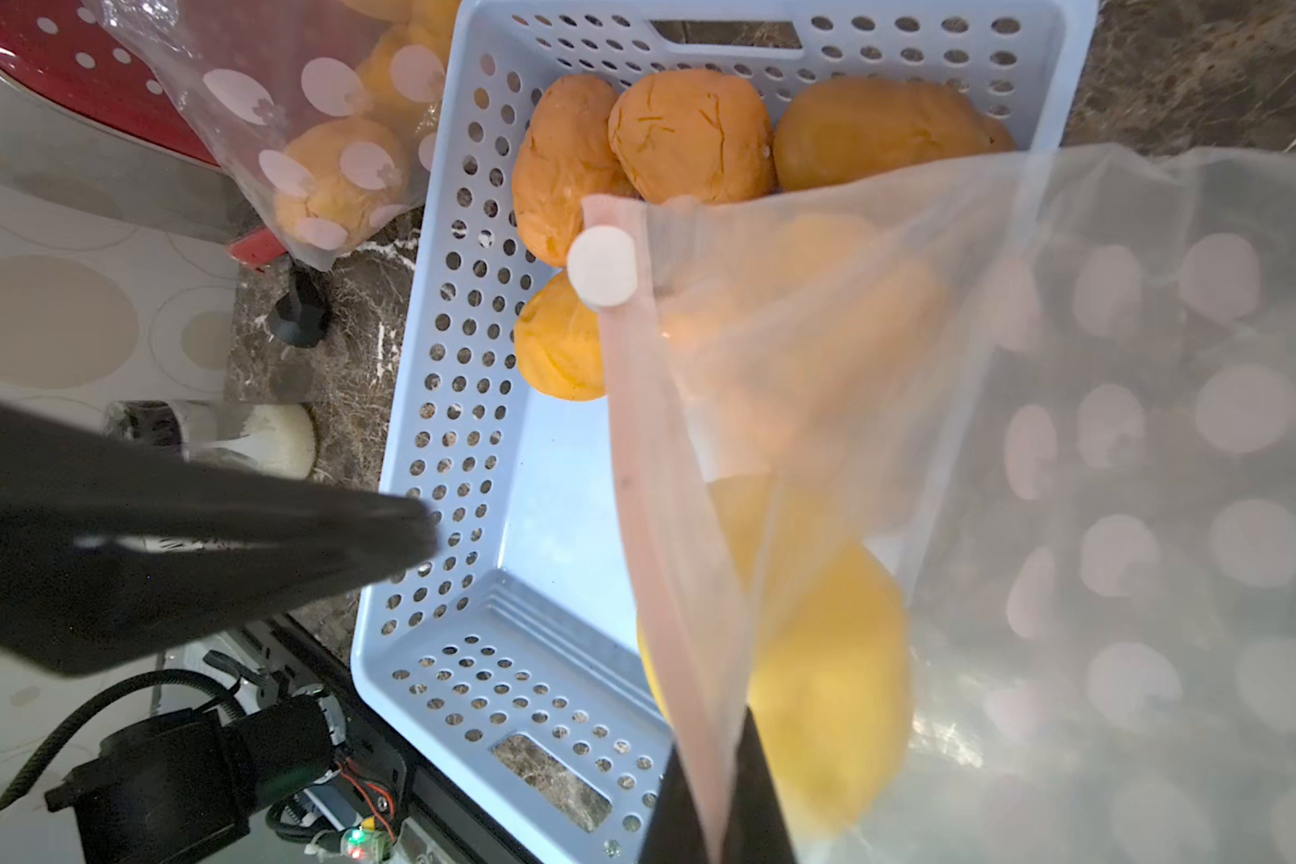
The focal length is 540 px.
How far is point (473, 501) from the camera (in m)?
0.329
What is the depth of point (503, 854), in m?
0.362
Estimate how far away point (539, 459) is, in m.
0.340
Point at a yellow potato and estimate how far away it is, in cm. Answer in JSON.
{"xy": [554, 330], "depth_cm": 25.6}
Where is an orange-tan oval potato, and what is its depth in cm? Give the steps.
Location: (860, 125)
Edge pixels: (774, 143), (971, 104)
Apparent size = √((971 - 774)² + (143 - 104)²) = 201 px
Actual size ≈ 6.9 cm
Distance from the camera = focal length · actual size / apparent size = 540 · 6.9 / 201 = 18.5 cm
